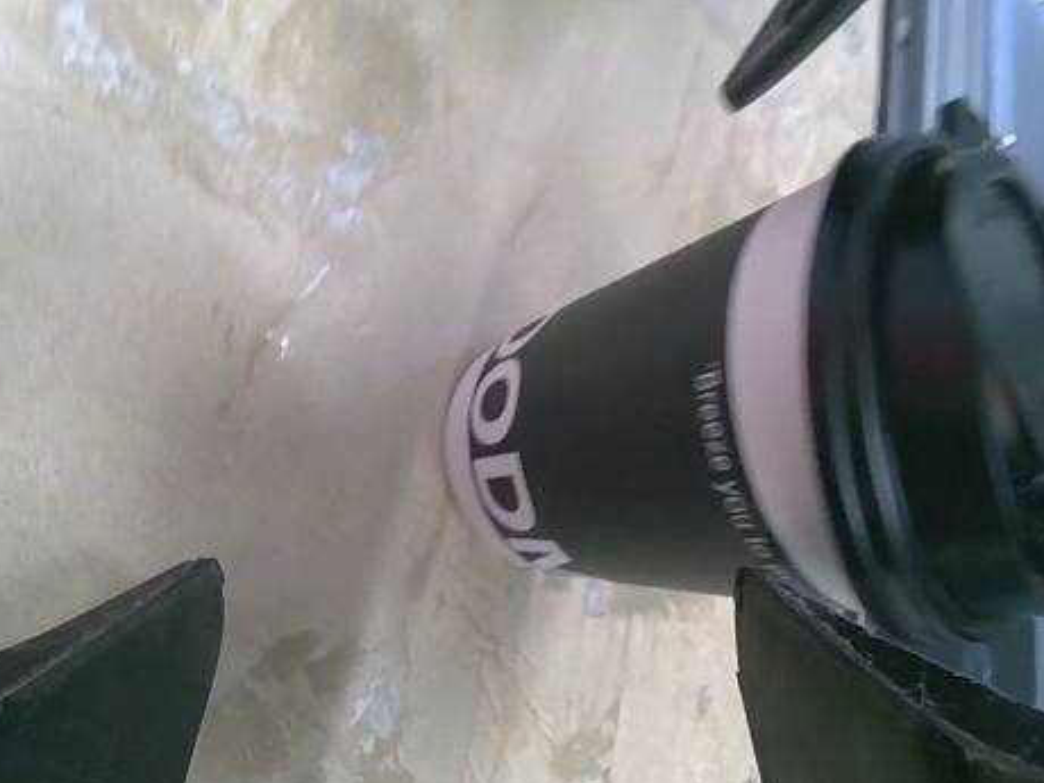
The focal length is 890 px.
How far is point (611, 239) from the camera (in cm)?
27.1
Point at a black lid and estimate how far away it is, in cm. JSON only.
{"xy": [945, 393], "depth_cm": 11.8}
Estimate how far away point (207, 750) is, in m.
0.170
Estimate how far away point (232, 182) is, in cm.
19.1
